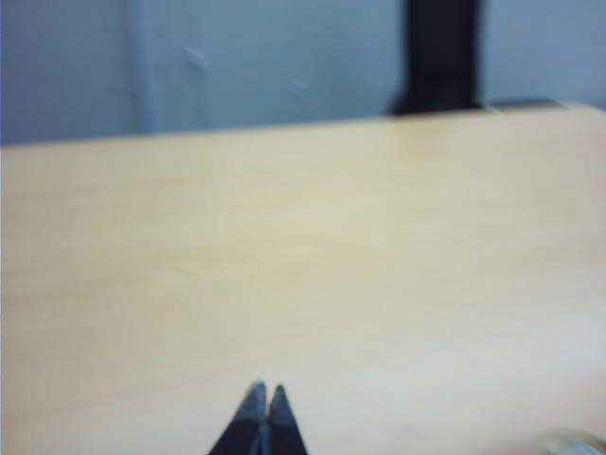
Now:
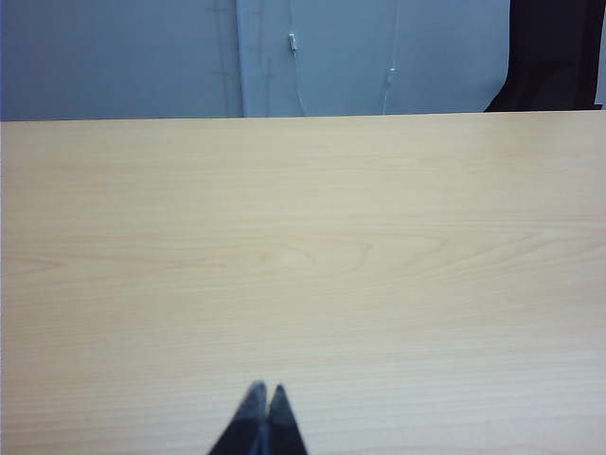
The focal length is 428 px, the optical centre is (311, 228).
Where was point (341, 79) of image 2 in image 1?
[249, 92]
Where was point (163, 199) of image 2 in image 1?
[42, 231]
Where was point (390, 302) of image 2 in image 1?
[280, 312]
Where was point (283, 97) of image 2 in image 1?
[192, 113]
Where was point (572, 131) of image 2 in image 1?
[452, 133]
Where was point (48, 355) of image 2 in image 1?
out of view
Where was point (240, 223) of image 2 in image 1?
[128, 248]
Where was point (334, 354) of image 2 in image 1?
[222, 372]
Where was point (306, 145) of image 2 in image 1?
[202, 162]
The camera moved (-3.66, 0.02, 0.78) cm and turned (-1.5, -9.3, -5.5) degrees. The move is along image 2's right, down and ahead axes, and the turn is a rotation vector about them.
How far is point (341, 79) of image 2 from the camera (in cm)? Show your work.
Same point in image 1: (249, 92)
Lens distortion: small
With the camera's turn undone = (249, 92) rotated by (1.5, 9.3, 5.5) degrees = (332, 79)
Shift in x = 332 - 341 = -9 px, too small to triangulate
Depth by eye ~ 196.7 cm
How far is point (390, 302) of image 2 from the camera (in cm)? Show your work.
Same point in image 1: (280, 312)
Lens distortion: small
With the camera's turn undone = (280, 312) rotated by (1.5, 9.3, 5.5) degrees = (342, 300)
Shift in x = 342 - 390 = -48 px
Pixels from centre = 342 - 311 = 31 px
Depth = (focal length * move right - pixels from centre * move ahead) / shift = (428 * (-3.66) - 31 * 0.78) / (-48) = (-1566.48 - 24.18) / (-48) = -1590.66 / (-48) = 33.1 cm
